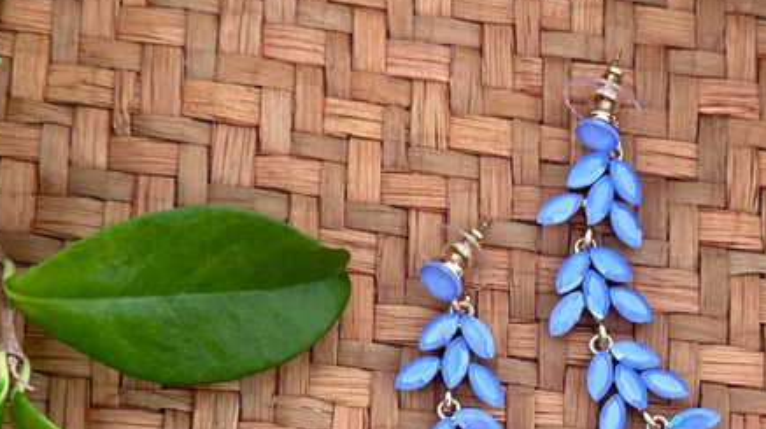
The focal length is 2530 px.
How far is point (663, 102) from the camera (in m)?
0.427
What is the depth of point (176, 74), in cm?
42.1
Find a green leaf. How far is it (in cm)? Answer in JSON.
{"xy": [190, 295], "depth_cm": 39.5}
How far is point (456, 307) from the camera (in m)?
0.416
